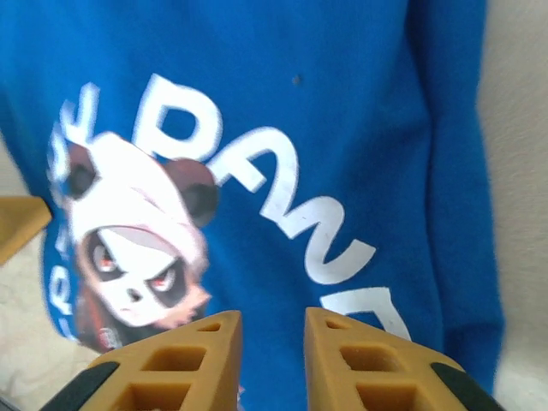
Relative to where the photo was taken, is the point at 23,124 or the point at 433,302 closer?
the point at 433,302

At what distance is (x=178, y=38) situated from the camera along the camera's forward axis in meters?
0.123

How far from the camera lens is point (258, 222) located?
12.3 centimetres

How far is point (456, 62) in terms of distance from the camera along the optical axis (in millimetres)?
83

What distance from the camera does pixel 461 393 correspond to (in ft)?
0.180

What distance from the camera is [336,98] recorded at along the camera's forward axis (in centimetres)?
10.0

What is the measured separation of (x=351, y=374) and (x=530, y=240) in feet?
0.197

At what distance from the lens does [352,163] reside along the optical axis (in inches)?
4.01

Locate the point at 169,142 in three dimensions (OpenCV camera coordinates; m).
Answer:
(-0.041, -0.024, 0.135)

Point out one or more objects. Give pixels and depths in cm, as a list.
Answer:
- shirt [342, 103]: 9.9 cm

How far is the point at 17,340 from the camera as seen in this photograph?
1.056ft

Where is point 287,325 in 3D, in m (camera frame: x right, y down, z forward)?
(0.006, 0.047, 0.128)

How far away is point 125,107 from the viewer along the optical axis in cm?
14.1

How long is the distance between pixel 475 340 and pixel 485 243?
3.0cm

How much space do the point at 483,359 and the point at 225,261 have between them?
0.290ft

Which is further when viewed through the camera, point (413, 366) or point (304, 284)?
point (304, 284)

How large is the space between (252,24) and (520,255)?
0.102 m

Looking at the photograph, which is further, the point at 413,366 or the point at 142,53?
the point at 142,53
